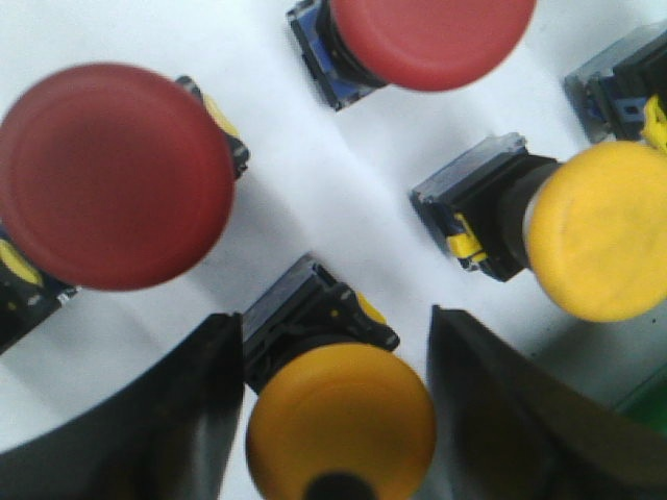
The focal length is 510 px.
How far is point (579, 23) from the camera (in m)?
0.175
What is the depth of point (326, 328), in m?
0.137
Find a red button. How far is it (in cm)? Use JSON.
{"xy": [117, 177], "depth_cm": 8.4}
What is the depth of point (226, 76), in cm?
15.6
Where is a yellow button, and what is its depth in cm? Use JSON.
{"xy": [596, 239], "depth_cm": 10.6}
